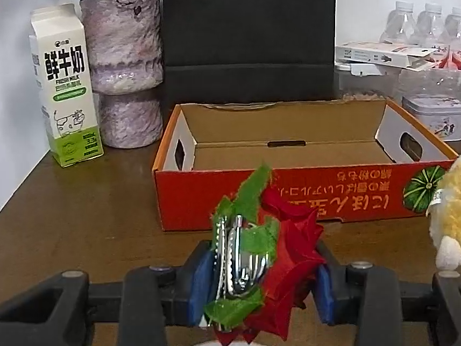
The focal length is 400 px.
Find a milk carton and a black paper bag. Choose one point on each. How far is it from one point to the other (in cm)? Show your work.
Milk carton: pixel (65, 83), depth ≈ 51.6 cm
Black paper bag: pixel (248, 18), depth ≈ 56.0 cm
Difference across the image ≈ 27.5 cm
Depth difference = 56.0 − 51.6 = 4.4 cm
Straight-line distance = √(difference across the image² + depth difference²) = √(27.5² + 4.4²) = 27.8 cm
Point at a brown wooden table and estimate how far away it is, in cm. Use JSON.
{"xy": [60, 223], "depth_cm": 41.8}
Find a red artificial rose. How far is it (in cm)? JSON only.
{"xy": [291, 266], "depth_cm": 12.0}
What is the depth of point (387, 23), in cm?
68.8
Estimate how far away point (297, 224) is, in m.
0.135
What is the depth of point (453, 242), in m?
0.155
